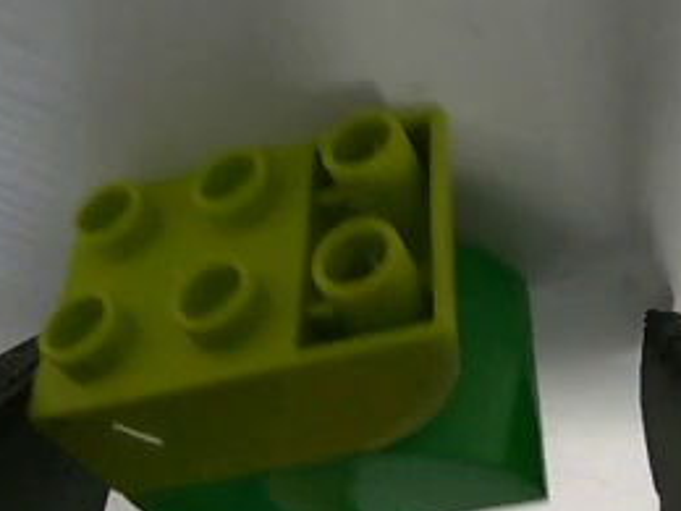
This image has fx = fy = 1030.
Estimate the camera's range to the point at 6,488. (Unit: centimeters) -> 11.1
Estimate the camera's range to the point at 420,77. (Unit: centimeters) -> 11.3
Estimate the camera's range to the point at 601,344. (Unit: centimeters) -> 15.2
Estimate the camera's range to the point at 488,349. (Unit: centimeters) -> 12.4
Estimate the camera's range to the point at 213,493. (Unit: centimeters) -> 11.8
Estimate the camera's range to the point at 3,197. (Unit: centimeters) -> 13.1
